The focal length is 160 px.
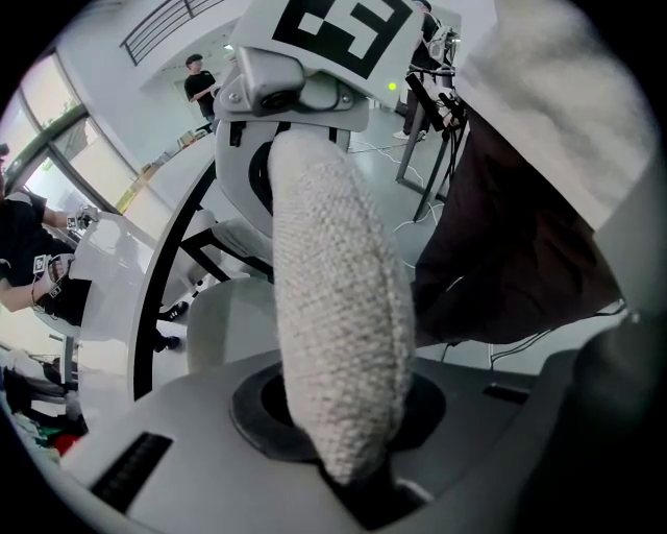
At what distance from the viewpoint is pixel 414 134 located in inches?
30.96

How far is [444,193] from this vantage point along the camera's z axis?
109.5 cm

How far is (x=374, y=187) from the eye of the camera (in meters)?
1.232
